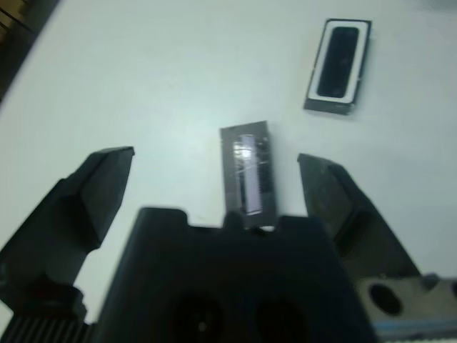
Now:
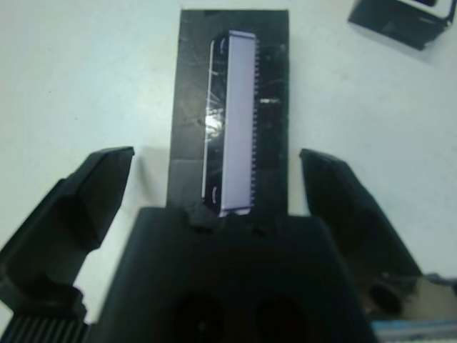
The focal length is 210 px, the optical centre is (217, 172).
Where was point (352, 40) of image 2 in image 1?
[306, 119]
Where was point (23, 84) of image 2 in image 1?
[149, 166]
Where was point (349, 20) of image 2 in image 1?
[303, 108]
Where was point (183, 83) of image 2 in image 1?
[224, 159]
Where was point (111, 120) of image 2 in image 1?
[192, 178]
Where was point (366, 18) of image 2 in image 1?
[312, 107]
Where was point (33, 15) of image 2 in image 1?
[147, 131]
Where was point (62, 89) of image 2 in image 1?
[168, 166]
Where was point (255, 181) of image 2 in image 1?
[261, 198]
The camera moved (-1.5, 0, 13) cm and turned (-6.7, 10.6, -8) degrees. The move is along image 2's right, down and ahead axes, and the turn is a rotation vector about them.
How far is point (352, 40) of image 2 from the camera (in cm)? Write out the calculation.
Match in image 1: (306, 119)
Lens distortion: small
Without the rotation = (306, 119) rotated by (6.7, -10.6, 8) degrees = (273, 106)
Parallax in x = 273 - 352 = -79 px
Pixels from centre = 273 - 217 = 56 px
Depth = (focal length * move right - pixels from centre * move ahead) / parallax = (210 * (-1.5) - 56 * 13) / (-79) = (-315 - 728) / (-79) = -1043 / (-79) = 13.2 cm
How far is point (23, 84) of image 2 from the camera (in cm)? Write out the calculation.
Match in image 1: (149, 166)
Lens distortion: too large to triangulate
Depth ~ 13.2 cm
